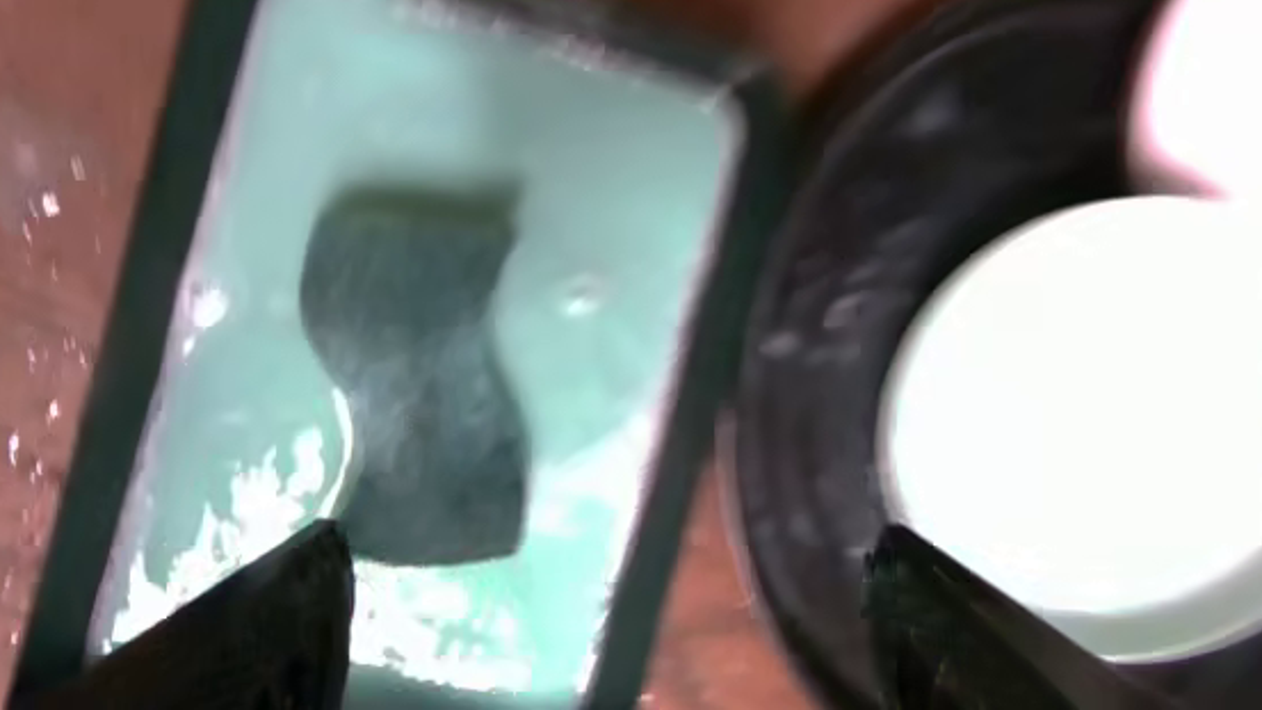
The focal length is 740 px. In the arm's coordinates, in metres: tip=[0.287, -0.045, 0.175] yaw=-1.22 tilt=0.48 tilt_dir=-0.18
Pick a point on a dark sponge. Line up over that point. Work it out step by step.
Dark sponge: pixel (418, 377)
Where the gripper would land: (480, 373)
Offset right in the image ~ -0.022 m
Offset up in the image ~ -0.001 m
Image right, in the arm's axes = (cos(yaw), sin(yaw)) = (cos(-1.22), sin(-1.22)) = (0.344, -0.939)
Image up, in the arm's axes = (-sin(yaw), cos(yaw)) = (0.939, 0.344)
Move = offset right * image right + offset up * image up = -0.022 * (0.344, -0.939) + (-0.001) * (0.939, 0.344) = (-0.009, 0.020) m
New position = tip + move = (0.287, -0.045) + (-0.009, 0.020) = (0.278, -0.025) m
Length of the move = sqrt((-0.009)**2 + 0.020**2) = 0.022 m
Lined up to begin with (within 0.02 m)? 0.022 >= 0.02, so no
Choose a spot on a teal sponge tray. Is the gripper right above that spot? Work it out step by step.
Teal sponge tray: pixel (243, 163)
Where the gripper would land: (480, 373)
Offset right in the image ~ -0.078 m
Offset up in the image ~ 0.071 m
Image right, in the arm's axes = (cos(yaw), sin(yaw)) = (cos(-1.22), sin(-1.22)) = (0.344, -0.939)
Image up, in the arm's axes = (-sin(yaw), cos(yaw)) = (0.939, 0.344)
Move = offset right * image right + offset up * image up = -0.078 * (0.344, -0.939) + 0.071 * (0.939, 0.344) = (0.040, 0.098) m
New position = tip + move = (0.287, -0.045) + (0.040, 0.098) = (0.327, 0.053) m
Length of the move = sqrt(0.040**2 + 0.098**2) = 0.106 m
Lined up (within 0.02 m)? 0.106 >= 0.02, so no
